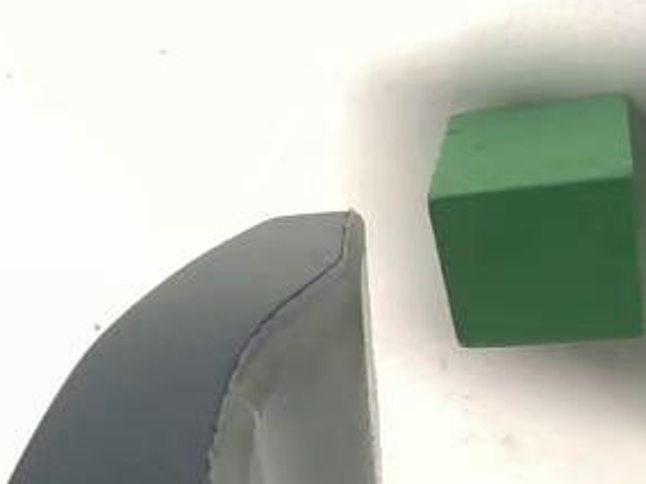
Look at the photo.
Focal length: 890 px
[request] Could a parallel gripper set to 3cm close around the green cube at (540,221)? Answer yes or no.
[reply] No
